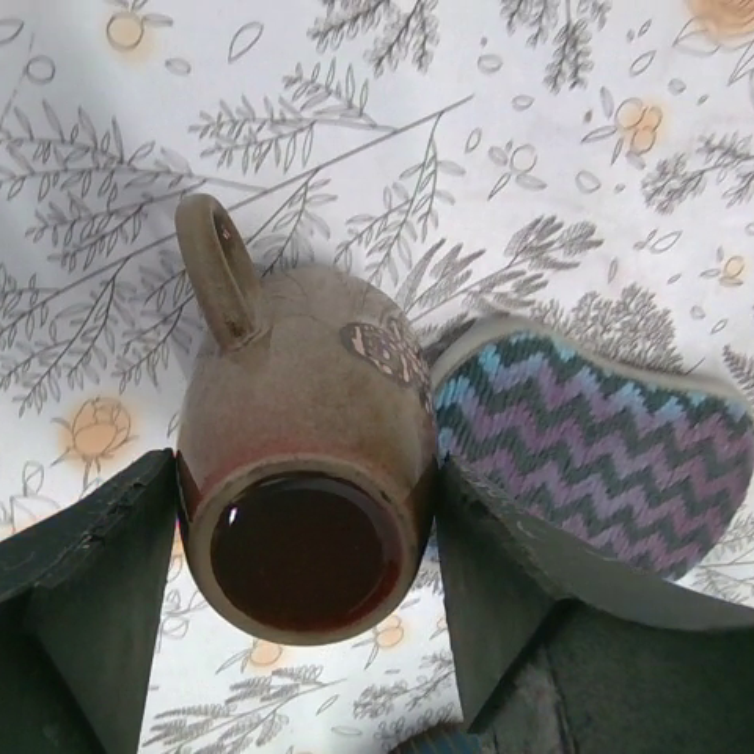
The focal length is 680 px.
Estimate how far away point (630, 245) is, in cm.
22.1
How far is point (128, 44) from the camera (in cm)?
16.5
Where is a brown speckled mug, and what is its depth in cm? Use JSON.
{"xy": [307, 420], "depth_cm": 12.1}
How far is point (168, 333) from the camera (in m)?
0.19
